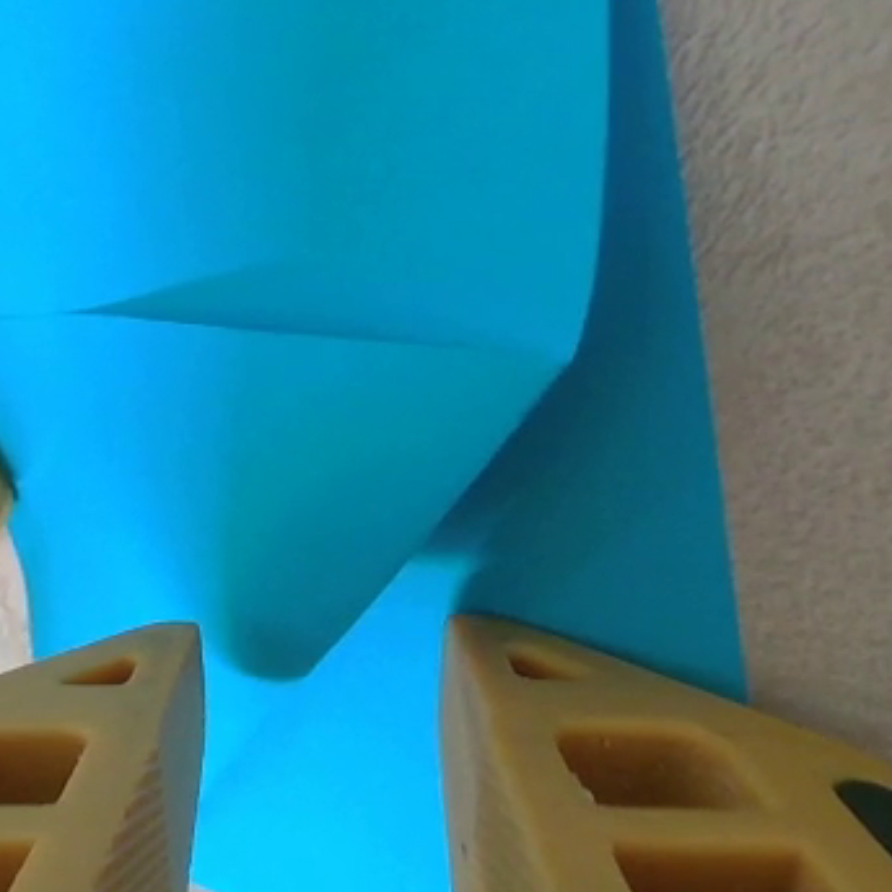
Prompt: where's the paper @ x=245, y=68 from the tool tip, lateral vertical and depth
Report lengths in m. No need to be exact.
Response: left by 0.01 meters, then up by 0.05 meters, then forward by 0.01 meters

